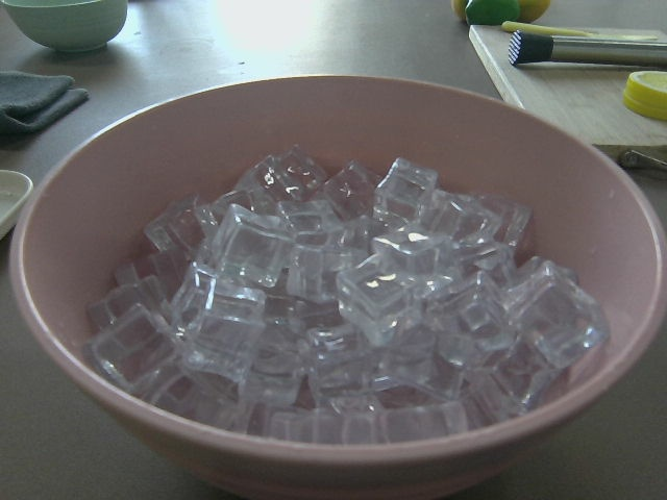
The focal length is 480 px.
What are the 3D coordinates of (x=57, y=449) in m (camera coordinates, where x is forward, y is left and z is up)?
(0.190, 0.109, -0.077)

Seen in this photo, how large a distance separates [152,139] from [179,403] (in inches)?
4.97

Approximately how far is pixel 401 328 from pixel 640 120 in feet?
1.154

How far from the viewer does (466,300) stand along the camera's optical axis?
16.5 centimetres

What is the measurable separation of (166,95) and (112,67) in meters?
0.112

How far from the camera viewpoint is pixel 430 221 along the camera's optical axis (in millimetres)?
212

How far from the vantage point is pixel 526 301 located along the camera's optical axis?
16.3cm

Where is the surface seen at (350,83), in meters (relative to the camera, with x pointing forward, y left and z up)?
(0.241, -0.008, 0.084)

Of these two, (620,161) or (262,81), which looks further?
(620,161)

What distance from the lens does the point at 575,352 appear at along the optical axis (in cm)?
14.8

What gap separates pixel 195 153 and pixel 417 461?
0.186 metres

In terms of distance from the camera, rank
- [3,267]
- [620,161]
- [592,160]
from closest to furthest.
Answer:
[592,160] < [3,267] < [620,161]

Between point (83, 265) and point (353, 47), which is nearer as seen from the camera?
point (83, 265)

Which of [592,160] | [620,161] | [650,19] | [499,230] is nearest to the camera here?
[592,160]

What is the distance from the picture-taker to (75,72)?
513mm

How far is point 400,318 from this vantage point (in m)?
0.164

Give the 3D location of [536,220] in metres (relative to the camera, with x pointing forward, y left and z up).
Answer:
(0.206, -0.086, 0.014)

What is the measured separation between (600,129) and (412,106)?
22.7 cm

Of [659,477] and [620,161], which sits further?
[620,161]

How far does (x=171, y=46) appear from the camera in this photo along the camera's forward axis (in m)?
0.587

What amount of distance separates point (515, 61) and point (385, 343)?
43.0 centimetres

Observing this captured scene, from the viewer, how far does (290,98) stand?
0.245m

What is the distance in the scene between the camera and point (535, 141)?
0.663 feet
